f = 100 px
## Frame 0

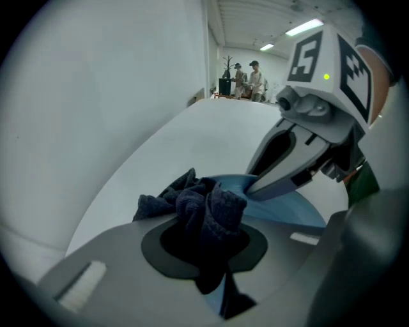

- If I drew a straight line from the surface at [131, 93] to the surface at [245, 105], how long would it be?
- ~542 millimetres.
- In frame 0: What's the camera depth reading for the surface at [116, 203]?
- ~140 millimetres.
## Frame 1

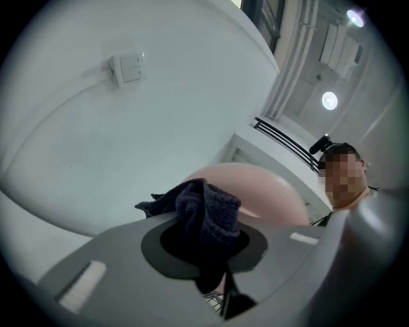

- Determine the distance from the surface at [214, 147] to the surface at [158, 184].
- ~702 millimetres.
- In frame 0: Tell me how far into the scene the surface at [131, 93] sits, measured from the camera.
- ~263 millimetres.
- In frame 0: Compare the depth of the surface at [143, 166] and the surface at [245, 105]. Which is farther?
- The surface at [245, 105].
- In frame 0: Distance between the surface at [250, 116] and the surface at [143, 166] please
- ~449 millimetres.
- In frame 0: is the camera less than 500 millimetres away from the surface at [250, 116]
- Yes.
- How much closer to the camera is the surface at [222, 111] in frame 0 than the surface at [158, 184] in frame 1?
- 253 millimetres.
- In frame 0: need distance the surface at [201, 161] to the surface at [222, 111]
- ~308 millimetres.
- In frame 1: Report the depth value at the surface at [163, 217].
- ~80 millimetres.
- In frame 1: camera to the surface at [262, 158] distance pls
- ~1294 millimetres.
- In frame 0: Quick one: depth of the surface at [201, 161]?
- ~225 millimetres.
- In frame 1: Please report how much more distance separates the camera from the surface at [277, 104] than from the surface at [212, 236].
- ~2149 millimetres.
